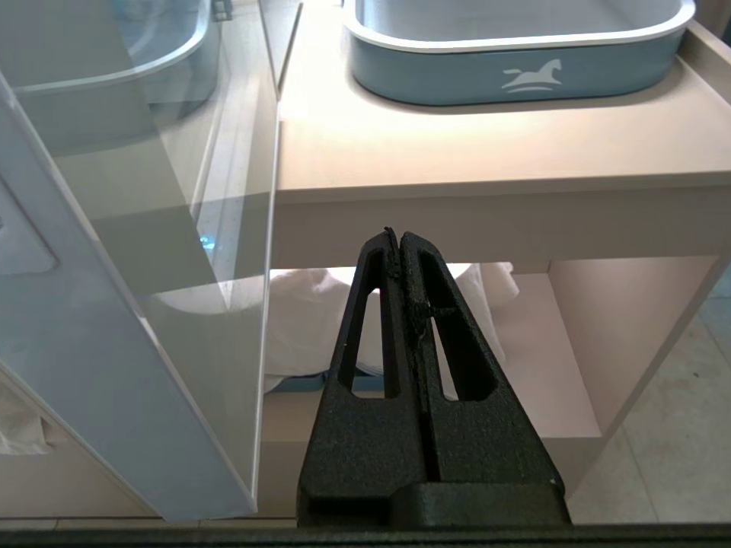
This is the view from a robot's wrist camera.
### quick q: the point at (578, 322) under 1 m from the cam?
yep

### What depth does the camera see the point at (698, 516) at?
Roughly 1.030 m.

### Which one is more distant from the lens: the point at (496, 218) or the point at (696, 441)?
It would be the point at (696, 441).

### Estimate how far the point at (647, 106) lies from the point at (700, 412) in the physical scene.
Roughly 1.053 m.

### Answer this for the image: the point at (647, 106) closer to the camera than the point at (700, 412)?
yep

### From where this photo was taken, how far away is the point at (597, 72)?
The depth is 0.465 m.

